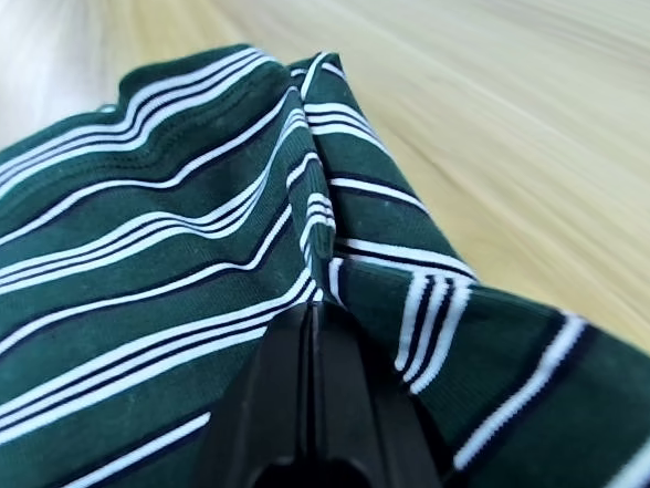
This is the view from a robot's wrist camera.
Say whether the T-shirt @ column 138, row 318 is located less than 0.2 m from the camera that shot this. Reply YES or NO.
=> YES.
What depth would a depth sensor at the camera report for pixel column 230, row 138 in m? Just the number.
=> 0.146
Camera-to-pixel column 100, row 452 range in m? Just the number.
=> 0.088
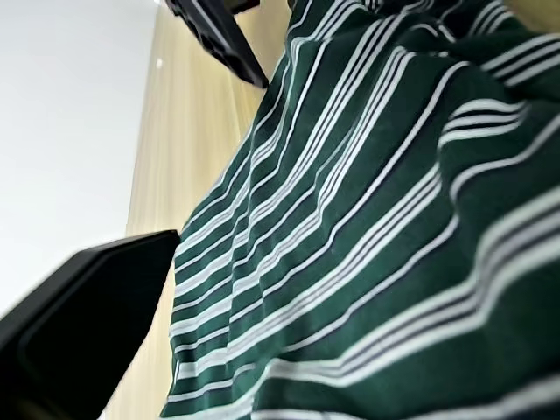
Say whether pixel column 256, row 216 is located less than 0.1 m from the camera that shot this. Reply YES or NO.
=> NO.
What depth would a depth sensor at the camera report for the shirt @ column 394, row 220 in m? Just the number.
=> 0.105
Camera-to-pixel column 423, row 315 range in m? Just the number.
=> 0.089
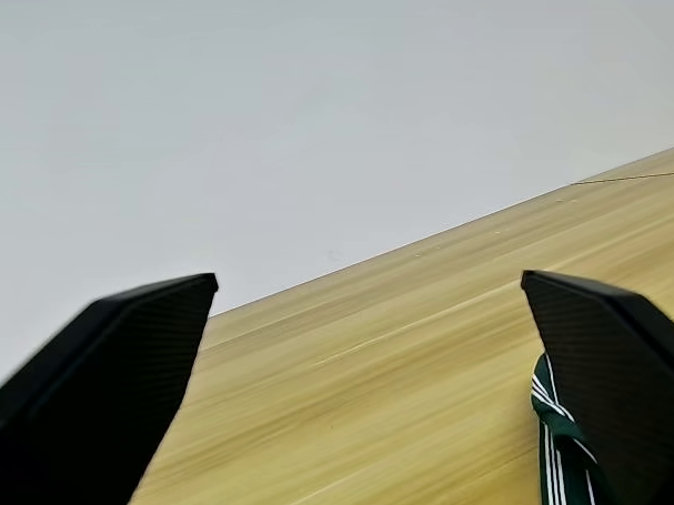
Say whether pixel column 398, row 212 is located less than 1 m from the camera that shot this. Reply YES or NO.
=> YES.
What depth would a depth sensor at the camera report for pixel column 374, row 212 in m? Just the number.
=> 0.669
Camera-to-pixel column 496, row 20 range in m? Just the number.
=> 0.645
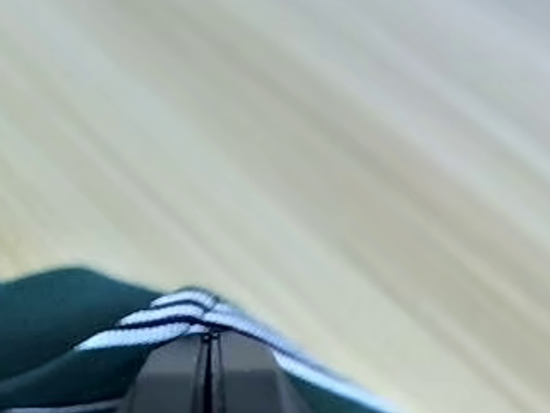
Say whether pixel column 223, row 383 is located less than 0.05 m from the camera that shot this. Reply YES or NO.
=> NO.
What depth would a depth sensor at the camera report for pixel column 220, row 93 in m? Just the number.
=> 0.209
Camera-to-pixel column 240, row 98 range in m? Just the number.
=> 0.211
